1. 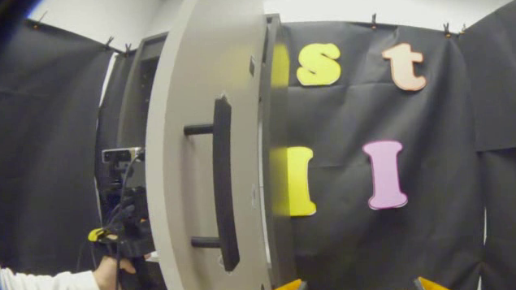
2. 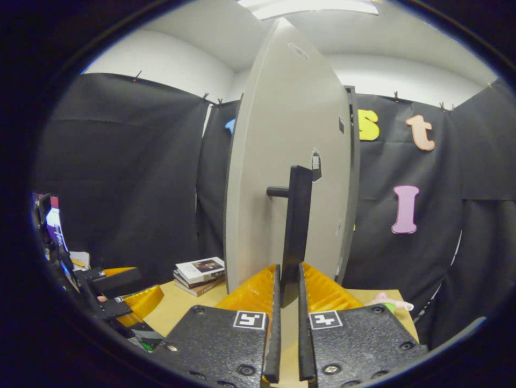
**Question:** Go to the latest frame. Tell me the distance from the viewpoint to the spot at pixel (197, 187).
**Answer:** 1.116 metres

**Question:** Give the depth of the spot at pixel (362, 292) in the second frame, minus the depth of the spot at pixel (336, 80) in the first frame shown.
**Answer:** -0.376 metres

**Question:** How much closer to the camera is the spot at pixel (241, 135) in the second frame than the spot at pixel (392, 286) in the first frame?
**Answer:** 0.686 metres

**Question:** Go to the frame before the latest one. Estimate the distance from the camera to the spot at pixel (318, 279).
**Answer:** 0.894 metres

